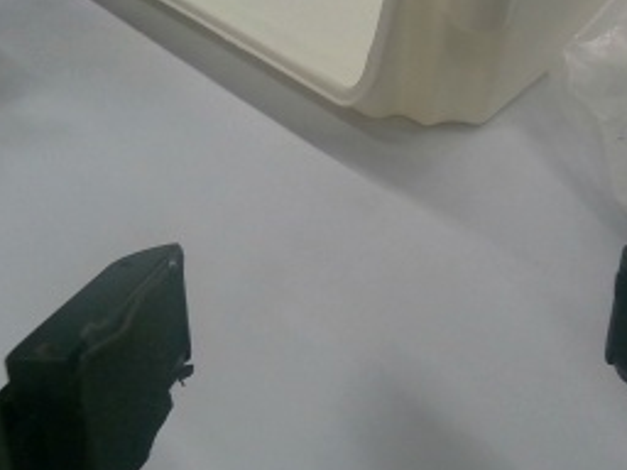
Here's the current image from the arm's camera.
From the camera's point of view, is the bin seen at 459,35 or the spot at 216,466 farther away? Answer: The bin seen at 459,35.
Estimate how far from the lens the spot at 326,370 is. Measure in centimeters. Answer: 16.0 cm.
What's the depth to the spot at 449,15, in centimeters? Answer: 16.5 cm.
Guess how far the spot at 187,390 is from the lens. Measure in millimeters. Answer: 160 mm.
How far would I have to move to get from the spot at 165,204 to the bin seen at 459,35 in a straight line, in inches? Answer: 4.8 in.
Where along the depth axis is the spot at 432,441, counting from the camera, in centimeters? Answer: 14.4 cm.
